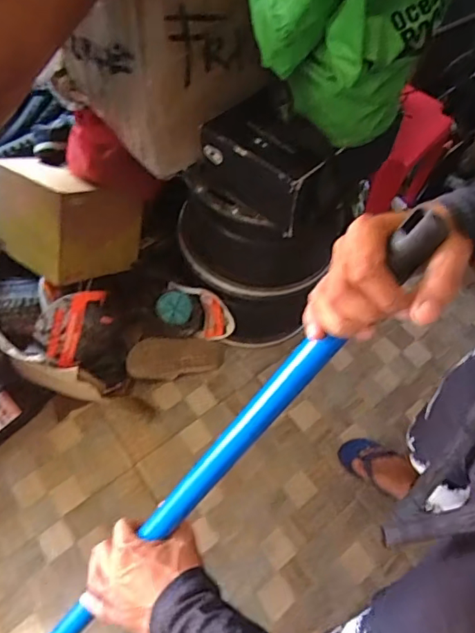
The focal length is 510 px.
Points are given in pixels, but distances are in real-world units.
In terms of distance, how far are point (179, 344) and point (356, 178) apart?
661 mm

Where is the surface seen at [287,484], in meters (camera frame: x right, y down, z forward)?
(0.123, 0.410, 1.318)

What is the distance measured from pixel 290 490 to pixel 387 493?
0.247 meters

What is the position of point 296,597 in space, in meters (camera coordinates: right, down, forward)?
(0.132, 0.615, 1.205)

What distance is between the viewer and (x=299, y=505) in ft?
4.277

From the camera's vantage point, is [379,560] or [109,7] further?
[379,560]

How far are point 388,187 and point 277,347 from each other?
561mm

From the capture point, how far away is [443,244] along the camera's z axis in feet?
1.175

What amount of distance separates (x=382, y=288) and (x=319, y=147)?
659mm

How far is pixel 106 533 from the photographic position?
125.7cm

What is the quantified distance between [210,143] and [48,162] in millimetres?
613

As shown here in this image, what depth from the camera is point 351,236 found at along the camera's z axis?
0.371m

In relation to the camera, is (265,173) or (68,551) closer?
(265,173)

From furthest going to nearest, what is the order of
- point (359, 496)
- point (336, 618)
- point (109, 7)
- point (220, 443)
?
1. point (359, 496)
2. point (336, 618)
3. point (109, 7)
4. point (220, 443)

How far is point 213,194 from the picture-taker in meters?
1.036

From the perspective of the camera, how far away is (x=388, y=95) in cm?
85.4

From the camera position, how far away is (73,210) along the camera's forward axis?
123.3 centimetres

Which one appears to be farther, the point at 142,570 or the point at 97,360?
the point at 97,360

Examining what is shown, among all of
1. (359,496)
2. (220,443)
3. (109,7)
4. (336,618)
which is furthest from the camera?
(359,496)

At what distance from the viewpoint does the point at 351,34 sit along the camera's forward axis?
2.328 feet

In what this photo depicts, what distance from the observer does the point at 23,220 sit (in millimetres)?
1265

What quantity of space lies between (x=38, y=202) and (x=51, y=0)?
68.0 centimetres

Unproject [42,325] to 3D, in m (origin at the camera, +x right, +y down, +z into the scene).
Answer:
(-0.448, 0.018, 1.187)
